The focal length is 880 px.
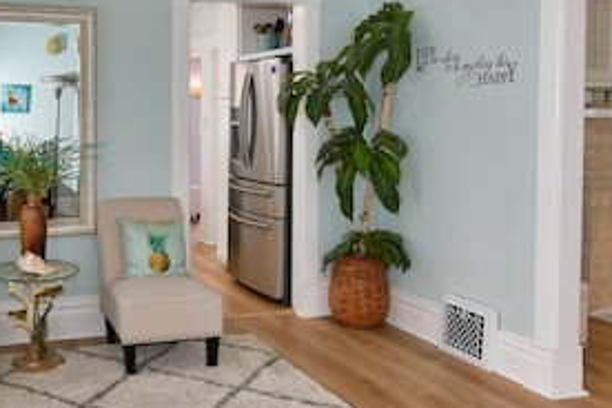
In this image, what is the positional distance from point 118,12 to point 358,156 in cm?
168

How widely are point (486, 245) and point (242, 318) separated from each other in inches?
72.8

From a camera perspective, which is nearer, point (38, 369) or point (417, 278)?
point (38, 369)

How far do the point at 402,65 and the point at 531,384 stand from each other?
6.46 feet

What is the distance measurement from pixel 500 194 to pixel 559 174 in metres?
0.48

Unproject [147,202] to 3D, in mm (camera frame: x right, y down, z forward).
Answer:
(-929, -4, 5162)

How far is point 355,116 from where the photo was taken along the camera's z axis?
17.3 ft

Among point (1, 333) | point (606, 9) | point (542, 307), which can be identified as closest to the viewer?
point (542, 307)

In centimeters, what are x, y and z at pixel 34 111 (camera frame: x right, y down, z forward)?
(-158, -53, 514)

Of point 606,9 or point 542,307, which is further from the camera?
point 606,9

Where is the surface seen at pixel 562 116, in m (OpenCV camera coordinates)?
(1.19, -0.40, 4.14)

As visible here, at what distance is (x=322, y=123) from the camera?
578 cm

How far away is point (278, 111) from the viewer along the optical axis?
611cm

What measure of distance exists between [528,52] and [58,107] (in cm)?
268

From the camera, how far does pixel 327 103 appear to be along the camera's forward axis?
5.31 m

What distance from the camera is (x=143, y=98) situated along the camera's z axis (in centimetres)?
539

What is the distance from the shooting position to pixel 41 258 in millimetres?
4539

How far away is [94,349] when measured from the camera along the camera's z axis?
4.95 m

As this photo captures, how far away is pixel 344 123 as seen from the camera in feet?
19.1

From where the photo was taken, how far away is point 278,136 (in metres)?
6.13

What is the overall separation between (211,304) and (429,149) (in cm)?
164

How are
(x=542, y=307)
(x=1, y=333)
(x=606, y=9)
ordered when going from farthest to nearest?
1. (x=606, y=9)
2. (x=1, y=333)
3. (x=542, y=307)

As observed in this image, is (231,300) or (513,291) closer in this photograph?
(513,291)
